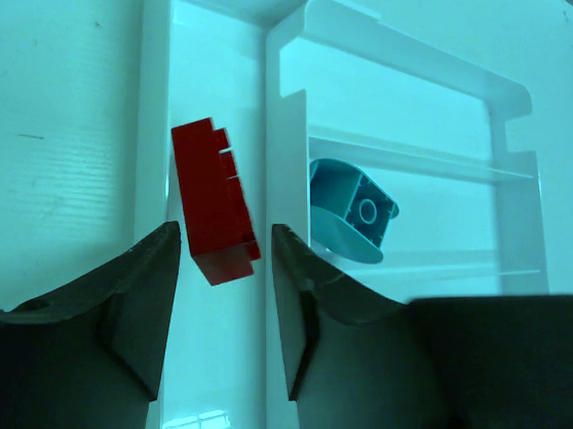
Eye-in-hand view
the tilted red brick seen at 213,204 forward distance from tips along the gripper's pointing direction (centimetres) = 1.2
